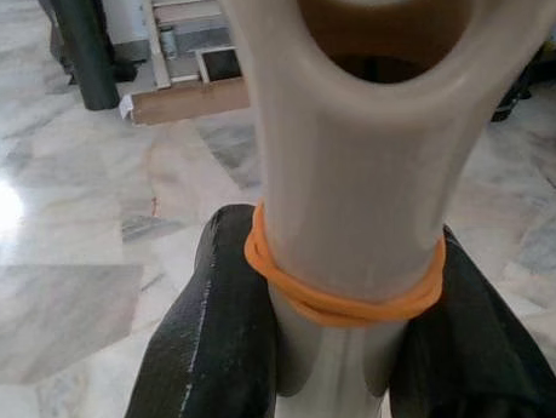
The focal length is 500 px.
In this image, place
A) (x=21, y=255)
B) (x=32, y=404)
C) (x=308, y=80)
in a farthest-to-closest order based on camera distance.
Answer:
(x=21, y=255)
(x=32, y=404)
(x=308, y=80)

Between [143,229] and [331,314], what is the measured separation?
1.27 m

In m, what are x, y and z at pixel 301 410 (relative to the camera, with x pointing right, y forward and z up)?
(0.004, 0.085, -0.034)

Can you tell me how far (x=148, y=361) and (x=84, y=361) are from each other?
1.03m

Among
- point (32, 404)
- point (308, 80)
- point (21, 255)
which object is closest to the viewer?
point (308, 80)

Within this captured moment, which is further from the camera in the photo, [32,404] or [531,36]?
[32,404]

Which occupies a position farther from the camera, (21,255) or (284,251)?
(21,255)

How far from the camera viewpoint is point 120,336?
1024 mm

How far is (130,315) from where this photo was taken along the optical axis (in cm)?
106.4

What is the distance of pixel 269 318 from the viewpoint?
0.07 m

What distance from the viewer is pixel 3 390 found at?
950 mm

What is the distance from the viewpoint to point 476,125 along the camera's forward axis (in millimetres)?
62

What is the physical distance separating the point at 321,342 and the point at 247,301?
11 millimetres

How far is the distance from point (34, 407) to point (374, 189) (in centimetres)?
103.5

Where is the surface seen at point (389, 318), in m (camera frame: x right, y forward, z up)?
(0.014, 0.062, -0.014)

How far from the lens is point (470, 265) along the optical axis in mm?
83

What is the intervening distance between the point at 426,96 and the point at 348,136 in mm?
10

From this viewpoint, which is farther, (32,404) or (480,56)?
(32,404)

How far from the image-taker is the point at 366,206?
6.3 cm

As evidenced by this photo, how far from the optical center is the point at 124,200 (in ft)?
4.51

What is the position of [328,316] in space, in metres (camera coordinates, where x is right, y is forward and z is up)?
(0.006, 0.062, -0.013)

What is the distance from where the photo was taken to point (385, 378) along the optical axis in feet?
0.26
